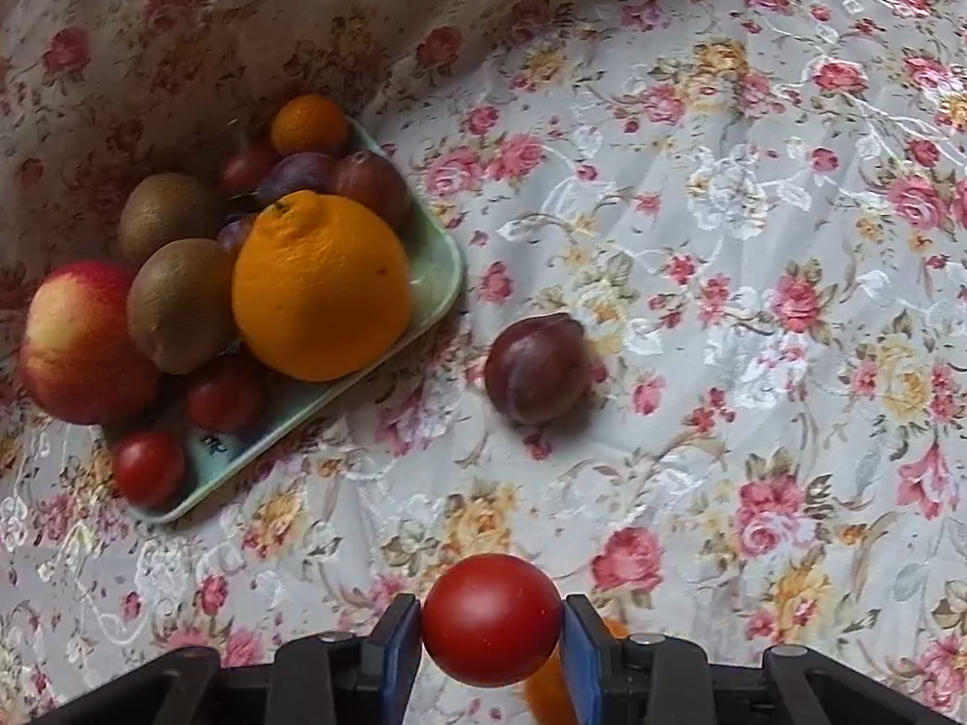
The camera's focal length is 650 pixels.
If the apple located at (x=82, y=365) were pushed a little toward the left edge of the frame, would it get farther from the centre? Yes.
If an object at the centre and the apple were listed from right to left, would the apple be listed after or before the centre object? After.
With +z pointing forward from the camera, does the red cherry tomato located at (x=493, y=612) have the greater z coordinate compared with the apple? No.
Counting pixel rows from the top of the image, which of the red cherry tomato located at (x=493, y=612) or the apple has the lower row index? The apple.
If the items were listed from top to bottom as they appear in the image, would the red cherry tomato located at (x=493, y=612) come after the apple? Yes.
